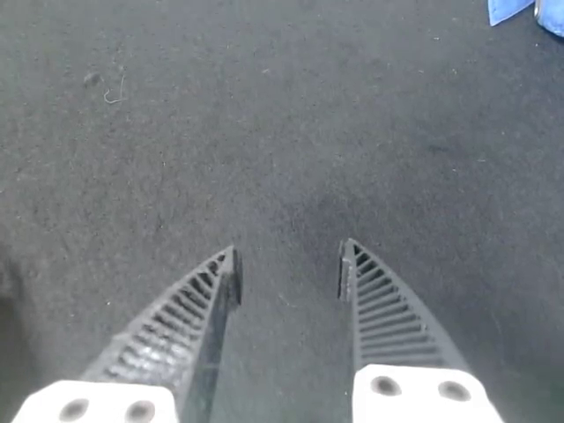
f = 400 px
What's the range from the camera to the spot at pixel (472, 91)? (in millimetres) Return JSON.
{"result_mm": 211}
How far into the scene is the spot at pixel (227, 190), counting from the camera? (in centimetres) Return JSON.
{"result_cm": 20.7}
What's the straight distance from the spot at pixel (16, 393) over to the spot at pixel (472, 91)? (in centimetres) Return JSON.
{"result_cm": 26.7}
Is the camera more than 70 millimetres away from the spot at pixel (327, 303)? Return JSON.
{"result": true}
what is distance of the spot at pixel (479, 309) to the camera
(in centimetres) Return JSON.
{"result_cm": 17.3}
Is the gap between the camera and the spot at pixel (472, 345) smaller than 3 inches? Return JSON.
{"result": false}
